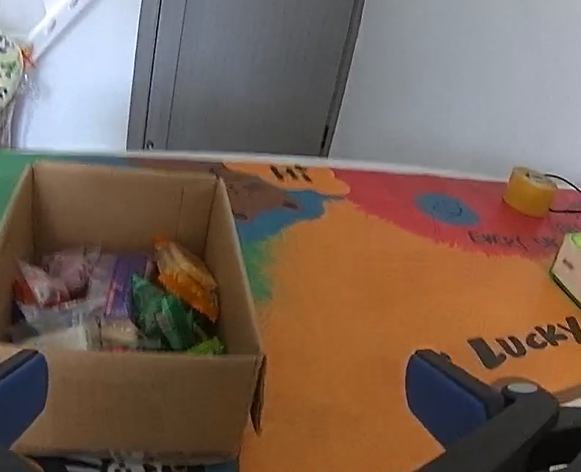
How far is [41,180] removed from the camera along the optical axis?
15.05 inches

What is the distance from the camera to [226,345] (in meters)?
0.332

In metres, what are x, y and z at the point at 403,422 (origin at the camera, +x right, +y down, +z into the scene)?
(0.084, 0.135, 0.377)

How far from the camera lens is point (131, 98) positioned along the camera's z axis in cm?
197.1

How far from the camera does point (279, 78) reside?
2.128 metres

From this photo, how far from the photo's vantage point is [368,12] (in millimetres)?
2011

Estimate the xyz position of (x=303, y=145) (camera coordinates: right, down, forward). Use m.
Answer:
(0.058, -0.388, 2.328)

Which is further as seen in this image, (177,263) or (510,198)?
(510,198)

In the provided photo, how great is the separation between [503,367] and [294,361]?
0.639 ft

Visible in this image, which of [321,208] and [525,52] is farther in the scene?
[525,52]

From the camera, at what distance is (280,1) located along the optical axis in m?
1.960

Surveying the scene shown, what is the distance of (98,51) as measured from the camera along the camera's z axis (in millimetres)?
1832

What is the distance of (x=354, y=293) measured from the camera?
506 mm

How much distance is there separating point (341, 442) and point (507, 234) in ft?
1.505

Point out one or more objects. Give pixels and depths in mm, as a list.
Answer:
- green packet (165, 314): 330 mm
- orange packet (187, 277): 359 mm

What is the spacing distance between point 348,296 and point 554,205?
532 mm

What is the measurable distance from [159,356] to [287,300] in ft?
0.773

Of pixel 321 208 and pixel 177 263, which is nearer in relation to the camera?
pixel 177 263
